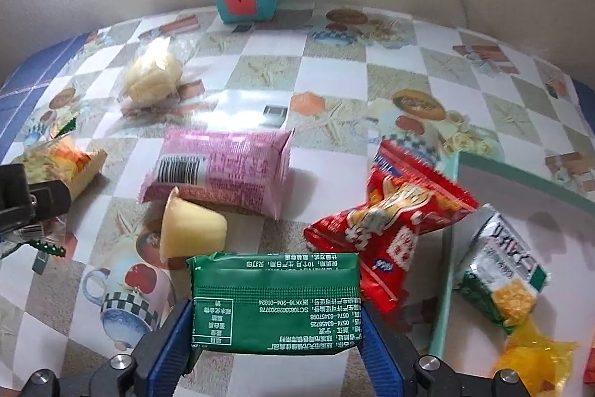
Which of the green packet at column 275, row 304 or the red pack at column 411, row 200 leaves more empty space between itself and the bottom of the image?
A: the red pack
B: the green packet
A

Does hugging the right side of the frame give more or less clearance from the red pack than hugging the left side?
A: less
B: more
A

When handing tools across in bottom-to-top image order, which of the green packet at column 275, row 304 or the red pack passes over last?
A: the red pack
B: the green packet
A

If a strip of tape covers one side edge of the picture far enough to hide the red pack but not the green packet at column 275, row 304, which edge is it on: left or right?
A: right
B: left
A

